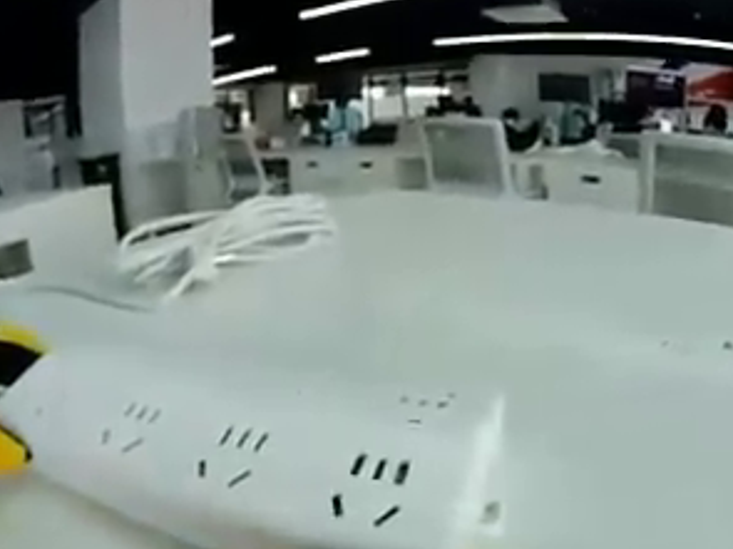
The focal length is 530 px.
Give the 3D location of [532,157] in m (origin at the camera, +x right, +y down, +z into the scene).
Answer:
(0.768, -0.561, 2.333)

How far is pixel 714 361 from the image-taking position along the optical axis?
260 mm

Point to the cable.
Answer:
(229,234)

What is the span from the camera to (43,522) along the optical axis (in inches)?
6.11

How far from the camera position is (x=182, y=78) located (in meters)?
4.203

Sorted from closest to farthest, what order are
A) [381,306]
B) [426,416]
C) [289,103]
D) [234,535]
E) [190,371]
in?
[234,535] < [426,416] < [190,371] < [381,306] < [289,103]

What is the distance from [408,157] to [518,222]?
1.985 metres

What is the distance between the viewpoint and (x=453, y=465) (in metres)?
0.142

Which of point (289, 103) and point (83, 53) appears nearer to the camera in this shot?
point (83, 53)

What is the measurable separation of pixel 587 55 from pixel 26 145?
5856mm

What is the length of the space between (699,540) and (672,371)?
13.8 centimetres

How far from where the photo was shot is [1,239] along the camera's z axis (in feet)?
5.389

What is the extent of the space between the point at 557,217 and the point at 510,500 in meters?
0.603

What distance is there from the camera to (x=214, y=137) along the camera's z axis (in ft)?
12.201

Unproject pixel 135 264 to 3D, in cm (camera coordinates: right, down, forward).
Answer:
(-21.2, -1.3, 45.0)

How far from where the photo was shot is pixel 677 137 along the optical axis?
46.58 inches

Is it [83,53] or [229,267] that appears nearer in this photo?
[229,267]

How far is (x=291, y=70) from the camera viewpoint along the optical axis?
524.7cm
